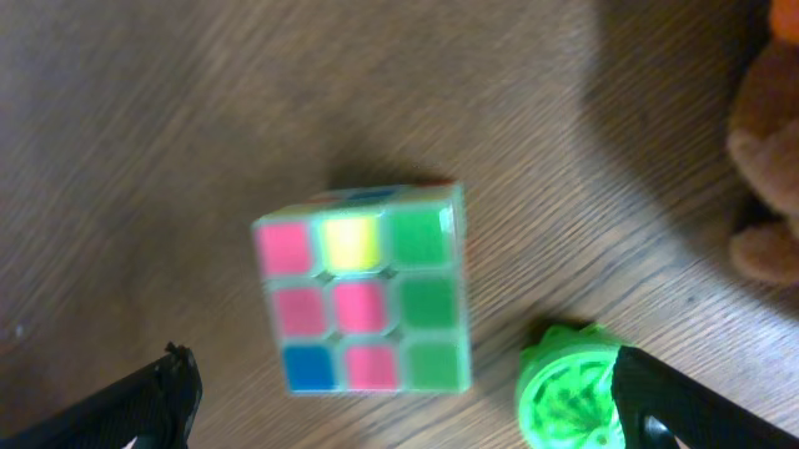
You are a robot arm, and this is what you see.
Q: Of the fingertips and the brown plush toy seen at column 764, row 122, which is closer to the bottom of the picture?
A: The fingertips
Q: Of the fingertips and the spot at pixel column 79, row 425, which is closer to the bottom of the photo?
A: The spot at pixel column 79, row 425
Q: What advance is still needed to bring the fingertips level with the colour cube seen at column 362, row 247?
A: 0.027 m
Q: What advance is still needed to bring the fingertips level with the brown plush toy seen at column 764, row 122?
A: 0.040 m
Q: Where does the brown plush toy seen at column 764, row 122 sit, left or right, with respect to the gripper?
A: Right
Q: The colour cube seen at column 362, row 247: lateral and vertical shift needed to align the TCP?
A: 0.009 m left and 0.018 m up
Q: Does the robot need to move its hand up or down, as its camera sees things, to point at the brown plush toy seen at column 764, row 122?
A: Up
